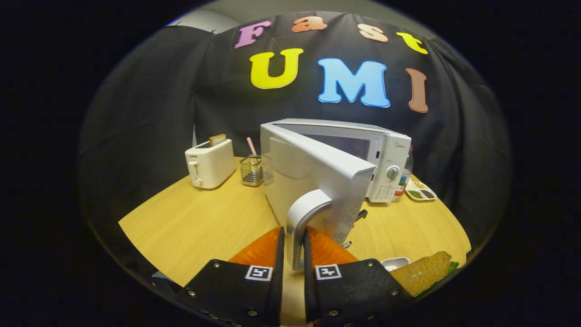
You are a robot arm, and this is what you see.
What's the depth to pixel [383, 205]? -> 16.2 inches
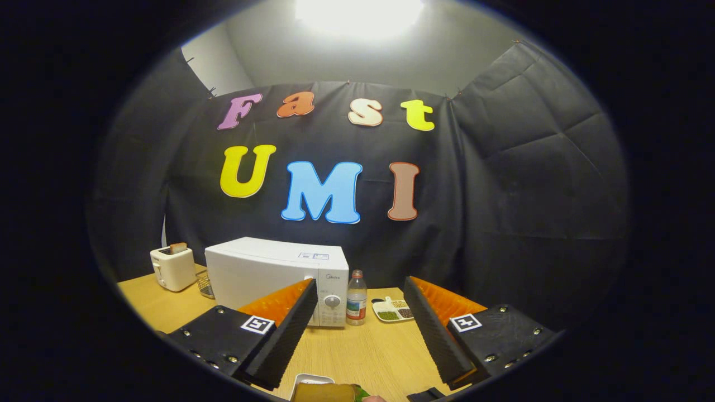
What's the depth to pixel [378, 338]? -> 14.7 inches
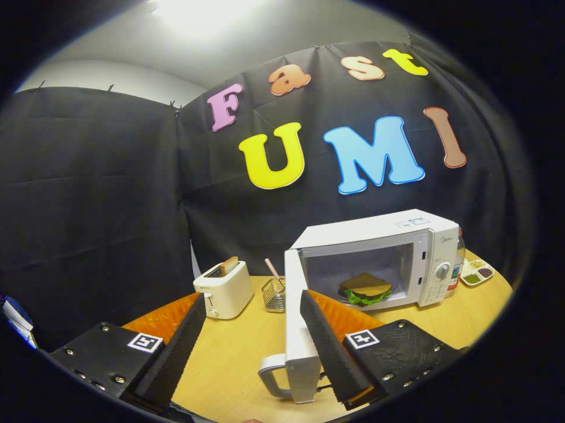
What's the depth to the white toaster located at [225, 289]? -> 19.0 inches
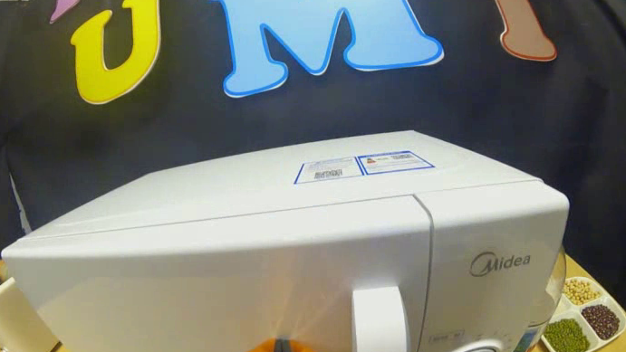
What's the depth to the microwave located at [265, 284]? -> 4.2 inches
